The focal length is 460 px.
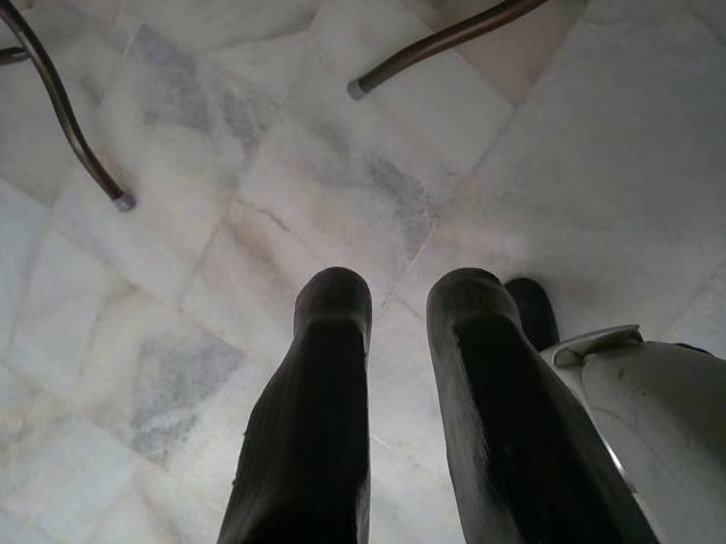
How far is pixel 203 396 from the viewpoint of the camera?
2.250ft

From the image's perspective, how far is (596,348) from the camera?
284mm

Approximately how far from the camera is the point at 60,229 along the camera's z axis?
0.726 meters

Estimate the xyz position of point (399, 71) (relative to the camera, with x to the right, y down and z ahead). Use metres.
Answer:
(0.041, -0.250, 0.577)

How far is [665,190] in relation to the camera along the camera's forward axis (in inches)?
22.31

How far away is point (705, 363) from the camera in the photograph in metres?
0.215

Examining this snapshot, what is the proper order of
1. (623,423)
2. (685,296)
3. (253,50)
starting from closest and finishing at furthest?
(623,423) < (685,296) < (253,50)

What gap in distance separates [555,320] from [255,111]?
488 millimetres

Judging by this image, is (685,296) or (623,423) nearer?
(623,423)

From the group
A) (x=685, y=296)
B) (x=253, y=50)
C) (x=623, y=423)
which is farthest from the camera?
(x=253, y=50)

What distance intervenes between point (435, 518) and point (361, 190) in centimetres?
46.0

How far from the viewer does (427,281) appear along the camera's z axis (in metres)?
0.609

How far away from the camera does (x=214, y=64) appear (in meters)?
0.654

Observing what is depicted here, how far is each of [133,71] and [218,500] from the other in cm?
65.4

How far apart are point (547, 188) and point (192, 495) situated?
0.679 metres

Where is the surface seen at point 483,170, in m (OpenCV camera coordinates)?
(0.152, -0.131, 0.600)

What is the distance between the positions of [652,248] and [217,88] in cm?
61.8

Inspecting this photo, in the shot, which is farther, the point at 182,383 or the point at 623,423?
the point at 182,383

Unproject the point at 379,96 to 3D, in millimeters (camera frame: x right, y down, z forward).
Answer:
(17, -232, 613)

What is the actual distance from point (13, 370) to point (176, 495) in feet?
1.141

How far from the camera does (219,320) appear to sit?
0.673 metres

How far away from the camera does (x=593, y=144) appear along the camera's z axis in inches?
22.70

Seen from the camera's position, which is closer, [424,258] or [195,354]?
[424,258]
